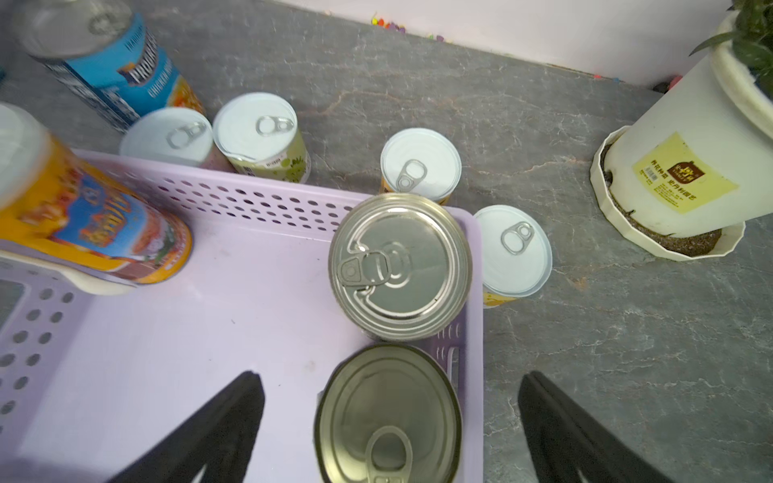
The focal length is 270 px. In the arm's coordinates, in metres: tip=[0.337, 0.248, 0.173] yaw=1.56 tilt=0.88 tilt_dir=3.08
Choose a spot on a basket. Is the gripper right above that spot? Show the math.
Basket: at (189, 334)
Going straight down, the gripper lands at: (384, 381)
Error right in the picture: about -0.167 m
Error up in the picture: about 0.028 m
Picture right, in the arm's axes = (cos(yaw), sin(yaw)) = (cos(1.56), sin(1.56)) = (0.011, 1.000)
Picture up, in the arm's axes = (-sin(yaw), cos(yaw)) = (-1.000, 0.011)
Move = error right * picture right + error up * picture up = -0.167 * (0.011, 1.000) + 0.028 * (-1.000, 0.011) = (-0.030, -0.167) m
Goal = tip + move = (0.337, 0.248) + (-0.030, -0.167) = (0.307, 0.081) m
Distance to move = sqrt((-0.030)^2 + (-0.167)^2) = 0.170 m
Lined up (within 0.02 m)? 0.170 >= 0.02, so no
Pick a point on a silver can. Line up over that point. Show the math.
Silver can: at (387, 419)
Going straight down, the gripper lands at: (384, 381)
Error right in the picture: about 0.002 m
Error up in the picture: about -0.016 m
Picture right, in the arm's axes = (cos(yaw), sin(yaw)) = (cos(1.56), sin(1.56)) = (0.011, 1.000)
Picture up, in the arm's axes = (-sin(yaw), cos(yaw)) = (-1.000, 0.011)
Move = error right * picture right + error up * picture up = 0.002 * (0.011, 1.000) + (-0.016) * (-1.000, 0.011) = (0.016, 0.002) m
Goal = tip + move = (0.337, 0.248) + (0.016, 0.002) = (0.353, 0.250) m
Distance to move = sqrt(0.016^2 + 0.002^2) = 0.016 m
Lined up before the move (within 0.02 m)? 0.016 < 0.02, so yes
